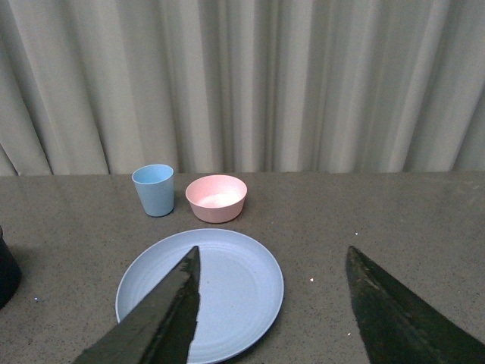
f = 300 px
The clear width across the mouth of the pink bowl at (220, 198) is 12.0 cm.
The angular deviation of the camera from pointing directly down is 61°.
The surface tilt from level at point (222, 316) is 1°.
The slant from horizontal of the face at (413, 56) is 88°.
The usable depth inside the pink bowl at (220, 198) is 4.0 cm.
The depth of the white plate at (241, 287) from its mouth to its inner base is 2.1 cm.
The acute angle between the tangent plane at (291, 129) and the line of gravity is 2°.
